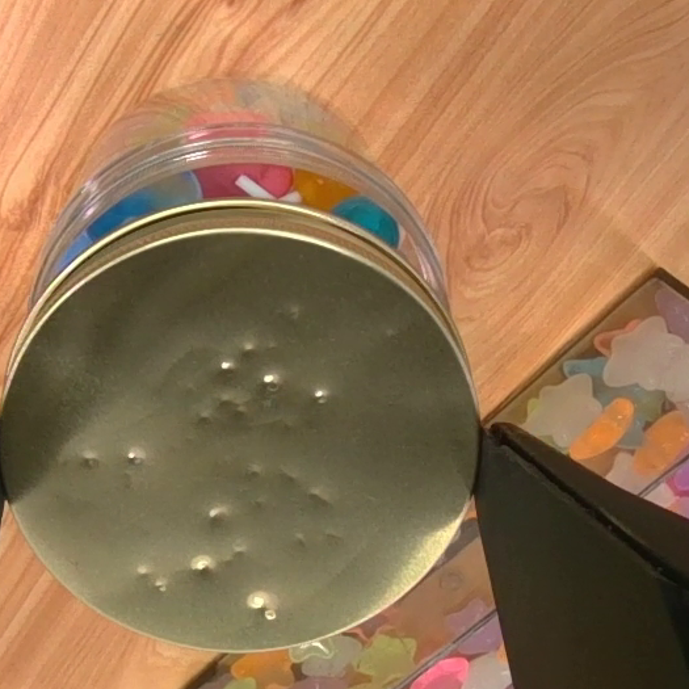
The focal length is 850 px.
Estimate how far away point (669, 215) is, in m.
0.223
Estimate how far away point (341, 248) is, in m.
0.127
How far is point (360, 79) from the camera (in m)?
0.202
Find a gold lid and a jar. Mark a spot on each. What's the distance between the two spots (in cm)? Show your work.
Gold lid: pixel (246, 345), depth ~ 13.2 cm
Jar: pixel (175, 126), depth ~ 16.7 cm
Offset in the image plane ~ 4.5 cm
Depth offset = 16.7 - 13.2 = 3.5 cm
Distance = sqrt(offset in the image plane**2 + depth offset**2) = sqrt(4.5**2 + 3.5**2) = 5.7 cm
